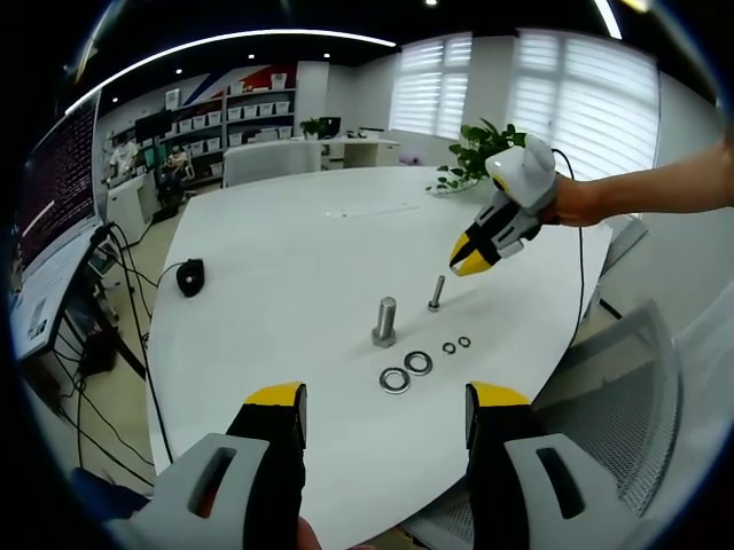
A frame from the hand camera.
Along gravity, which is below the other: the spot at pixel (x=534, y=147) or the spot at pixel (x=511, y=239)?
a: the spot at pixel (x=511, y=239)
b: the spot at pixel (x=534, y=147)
a
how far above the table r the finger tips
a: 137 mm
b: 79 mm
a
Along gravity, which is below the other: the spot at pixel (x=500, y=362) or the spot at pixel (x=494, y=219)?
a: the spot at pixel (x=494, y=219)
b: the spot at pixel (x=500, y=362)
b
